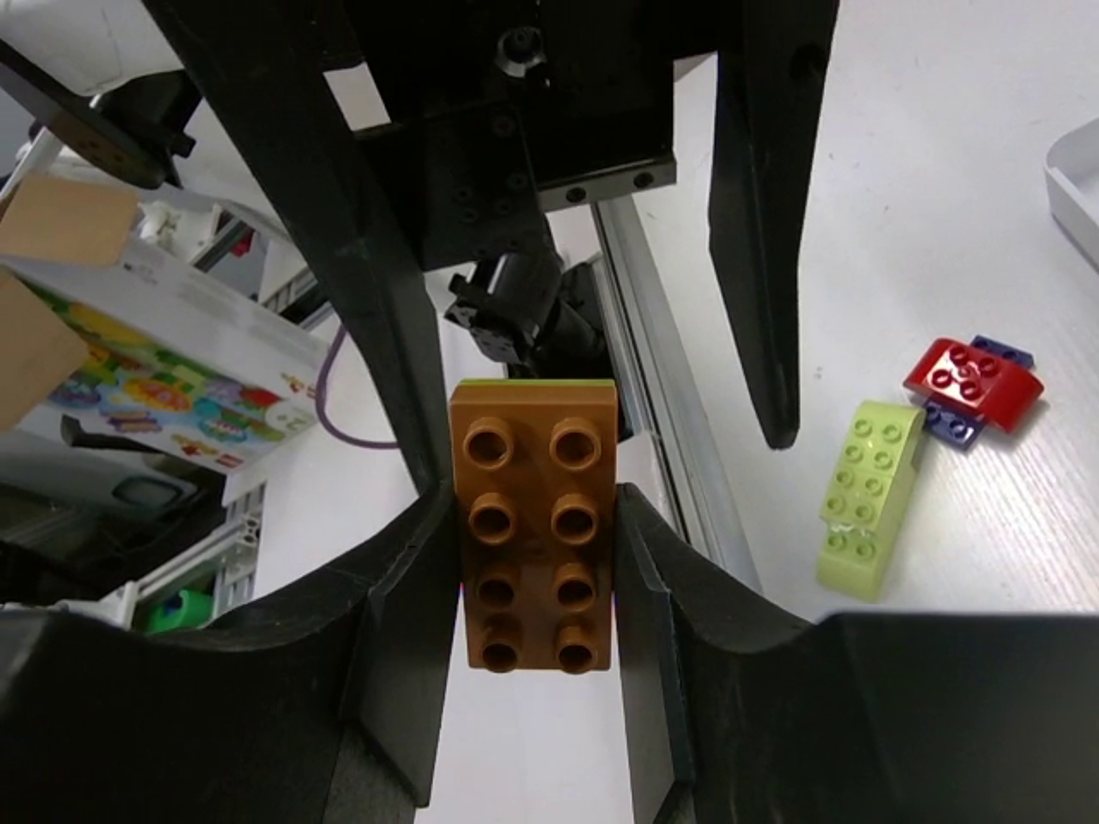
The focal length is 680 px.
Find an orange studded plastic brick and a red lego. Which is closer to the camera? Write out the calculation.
Orange studded plastic brick: at (536, 442), depth ≈ 12.7 cm
Red lego: at (979, 385), depth ≈ 35.7 cm
Comparison: 12.7 < 35.7
Closer to the camera: orange studded plastic brick
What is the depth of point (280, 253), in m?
1.127
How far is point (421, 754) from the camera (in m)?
0.102
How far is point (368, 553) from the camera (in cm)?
9.8
